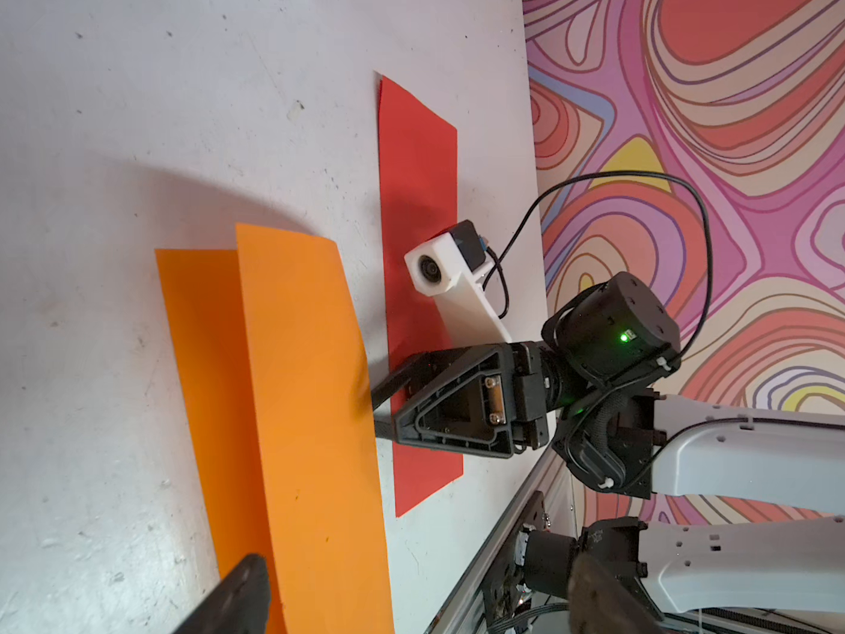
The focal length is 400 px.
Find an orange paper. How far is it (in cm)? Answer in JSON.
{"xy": [273, 363], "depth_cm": 16.5}
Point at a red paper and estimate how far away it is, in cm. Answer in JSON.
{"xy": [417, 137], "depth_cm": 32.7}
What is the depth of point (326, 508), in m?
0.187
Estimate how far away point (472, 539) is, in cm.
39.4
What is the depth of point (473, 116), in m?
0.428
